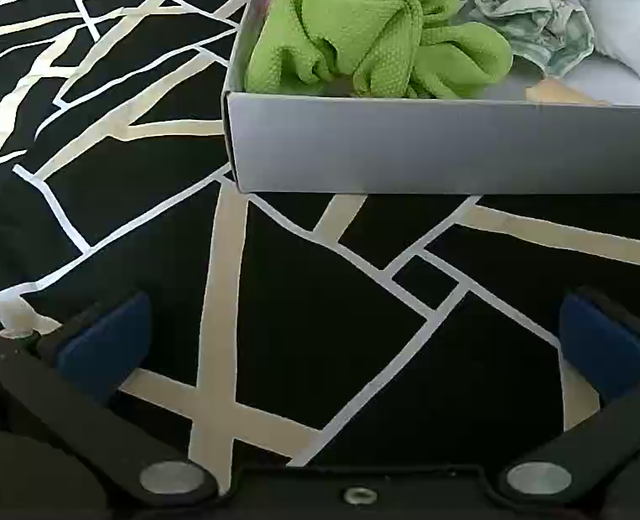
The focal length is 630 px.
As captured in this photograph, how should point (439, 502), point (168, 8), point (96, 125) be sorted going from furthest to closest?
point (168, 8)
point (96, 125)
point (439, 502)

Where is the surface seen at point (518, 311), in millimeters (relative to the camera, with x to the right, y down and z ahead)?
(50, 14, 154)

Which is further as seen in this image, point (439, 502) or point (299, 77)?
point (299, 77)

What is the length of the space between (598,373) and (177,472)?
90 mm

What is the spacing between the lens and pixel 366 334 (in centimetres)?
15.3

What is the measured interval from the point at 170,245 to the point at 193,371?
4.2 cm

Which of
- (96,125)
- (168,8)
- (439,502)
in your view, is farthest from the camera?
(168,8)

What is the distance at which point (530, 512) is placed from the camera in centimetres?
5.9

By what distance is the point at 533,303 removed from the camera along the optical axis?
0.156 metres

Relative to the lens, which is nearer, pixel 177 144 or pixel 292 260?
pixel 292 260

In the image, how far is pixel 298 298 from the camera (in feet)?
0.528

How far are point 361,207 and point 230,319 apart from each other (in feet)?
0.172

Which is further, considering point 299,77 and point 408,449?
point 299,77

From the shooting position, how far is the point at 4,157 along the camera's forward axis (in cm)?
20.1

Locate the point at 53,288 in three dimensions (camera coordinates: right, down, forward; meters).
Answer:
(-0.074, 0.010, 0.163)

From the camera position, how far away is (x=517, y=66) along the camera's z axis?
0.224 metres

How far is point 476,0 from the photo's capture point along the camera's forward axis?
0.219 meters

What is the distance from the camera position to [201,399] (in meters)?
0.142

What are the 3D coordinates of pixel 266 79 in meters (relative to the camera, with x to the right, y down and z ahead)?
(-0.016, -0.051, 0.172)

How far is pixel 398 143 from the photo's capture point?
0.171m

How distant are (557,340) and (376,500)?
100mm

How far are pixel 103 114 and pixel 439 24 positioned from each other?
123 millimetres

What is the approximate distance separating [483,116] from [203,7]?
17.4cm
